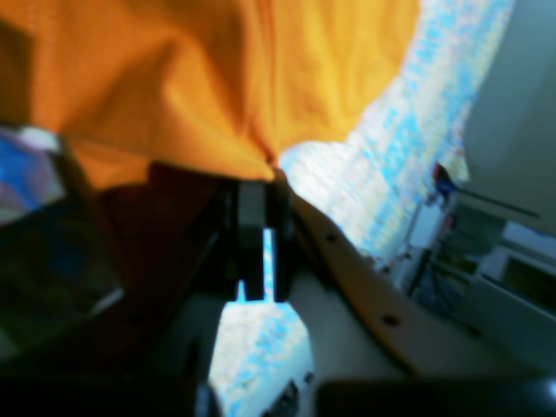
range to pixel (303,238) - 86 mm
pixel (263,196) depth estimate - 100 mm
spatial distance pixel (303,238) to pixel (336,255) - 12 mm
